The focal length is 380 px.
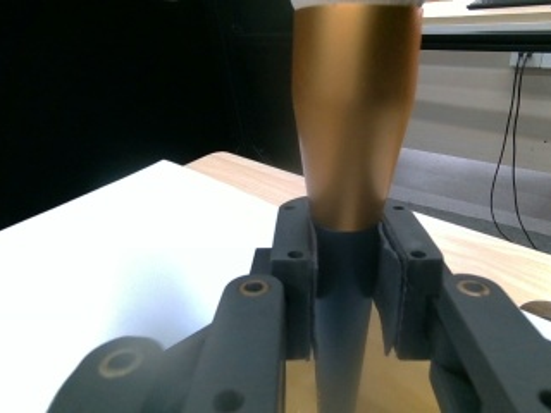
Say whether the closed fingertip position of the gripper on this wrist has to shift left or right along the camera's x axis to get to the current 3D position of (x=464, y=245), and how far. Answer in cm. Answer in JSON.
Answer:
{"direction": "right", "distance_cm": 16.6}

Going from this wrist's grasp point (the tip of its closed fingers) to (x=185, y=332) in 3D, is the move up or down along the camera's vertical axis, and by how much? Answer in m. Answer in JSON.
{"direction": "down", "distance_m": 0.091}

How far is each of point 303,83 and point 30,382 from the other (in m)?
0.312

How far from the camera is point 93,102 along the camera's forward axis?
103.7cm

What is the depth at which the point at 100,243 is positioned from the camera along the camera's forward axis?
0.427 m

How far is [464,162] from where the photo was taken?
136.3 centimetres

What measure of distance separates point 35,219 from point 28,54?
2.006ft

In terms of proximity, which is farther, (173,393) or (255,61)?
(255,61)

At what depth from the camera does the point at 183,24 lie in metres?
1.193

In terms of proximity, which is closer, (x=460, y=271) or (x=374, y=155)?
(x=374, y=155)

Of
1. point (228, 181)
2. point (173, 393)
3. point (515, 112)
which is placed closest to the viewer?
point (173, 393)

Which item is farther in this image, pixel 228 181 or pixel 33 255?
pixel 228 181

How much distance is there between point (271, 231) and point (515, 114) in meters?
1.125

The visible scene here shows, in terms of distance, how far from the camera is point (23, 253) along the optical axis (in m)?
0.435

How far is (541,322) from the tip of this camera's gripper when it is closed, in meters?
0.223

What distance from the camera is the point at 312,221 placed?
92mm

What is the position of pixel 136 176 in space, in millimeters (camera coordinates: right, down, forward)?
(-204, -45, 575)

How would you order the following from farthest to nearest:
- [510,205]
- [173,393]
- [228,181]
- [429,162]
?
[429,162], [510,205], [228,181], [173,393]

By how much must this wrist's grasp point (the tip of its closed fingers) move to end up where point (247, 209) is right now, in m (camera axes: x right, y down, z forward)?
(-0.051, -0.003, 0.330)

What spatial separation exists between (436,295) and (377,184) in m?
0.026

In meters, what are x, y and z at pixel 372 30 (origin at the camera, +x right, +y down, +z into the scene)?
(0.017, -0.031, 0.063)

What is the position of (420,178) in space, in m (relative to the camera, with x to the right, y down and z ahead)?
(0.618, -0.121, 1.536)

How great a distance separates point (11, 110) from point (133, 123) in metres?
0.292

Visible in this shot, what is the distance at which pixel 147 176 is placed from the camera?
0.568 meters

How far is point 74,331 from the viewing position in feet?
1.042

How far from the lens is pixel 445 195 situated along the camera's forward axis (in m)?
1.492

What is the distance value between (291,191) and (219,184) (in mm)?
97
